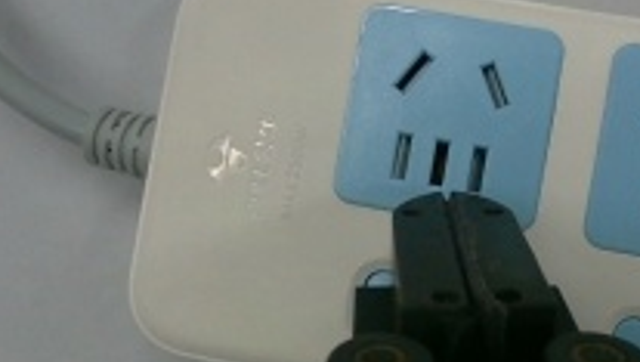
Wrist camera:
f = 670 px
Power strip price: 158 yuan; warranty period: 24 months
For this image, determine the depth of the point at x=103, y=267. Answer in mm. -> 153
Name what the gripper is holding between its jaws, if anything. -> Nothing, the jaws look closed
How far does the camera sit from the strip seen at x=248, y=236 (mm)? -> 117
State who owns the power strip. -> Can't tell from the photo
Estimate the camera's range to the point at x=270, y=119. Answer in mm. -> 118
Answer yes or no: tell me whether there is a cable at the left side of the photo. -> Yes, there is
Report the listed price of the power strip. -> The power strip is listed at 158 yuan.
